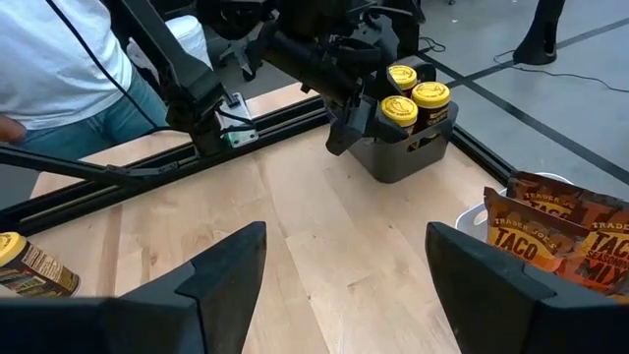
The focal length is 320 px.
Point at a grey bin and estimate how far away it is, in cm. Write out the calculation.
Pixel: (391, 161)
Edge pixels: (363, 166), (452, 130)
Size in pixels = √((452 − 363)² + (166 − 130)²) = 96 px
Real size ≈ 13.6 cm
Distance = focal length × real size / size in pixels = 320 × 13.6 / 96 = 45.3 cm
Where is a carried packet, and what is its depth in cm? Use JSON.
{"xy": [541, 237], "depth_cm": 26.3}
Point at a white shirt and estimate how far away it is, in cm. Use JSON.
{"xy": [57, 89], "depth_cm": 68.5}
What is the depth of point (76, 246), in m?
0.49
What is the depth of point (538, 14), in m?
2.01
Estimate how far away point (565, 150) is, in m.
1.56
